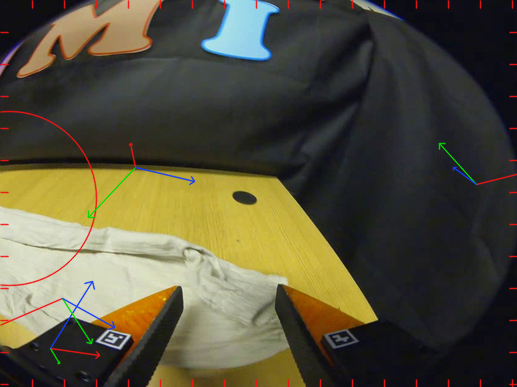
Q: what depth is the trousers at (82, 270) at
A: The trousers at (82, 270) sits about 13.2 cm away.
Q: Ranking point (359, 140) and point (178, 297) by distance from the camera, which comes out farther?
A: Point (359, 140) is further away.
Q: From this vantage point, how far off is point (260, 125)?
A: The camera is 46.0 cm from point (260, 125).
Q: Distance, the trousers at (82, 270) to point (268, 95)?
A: roughly 50.3 cm
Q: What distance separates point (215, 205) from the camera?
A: 36.5 cm, roughly.
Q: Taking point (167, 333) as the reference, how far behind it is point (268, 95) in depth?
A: 33.1 cm.
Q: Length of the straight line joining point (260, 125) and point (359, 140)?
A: Approximately 39.5 cm.
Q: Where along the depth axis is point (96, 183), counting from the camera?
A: Roughly 30.9 cm.
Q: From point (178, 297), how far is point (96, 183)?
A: About 36.2 cm.
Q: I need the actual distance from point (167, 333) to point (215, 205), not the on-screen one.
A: Best guess: 29.7 cm.
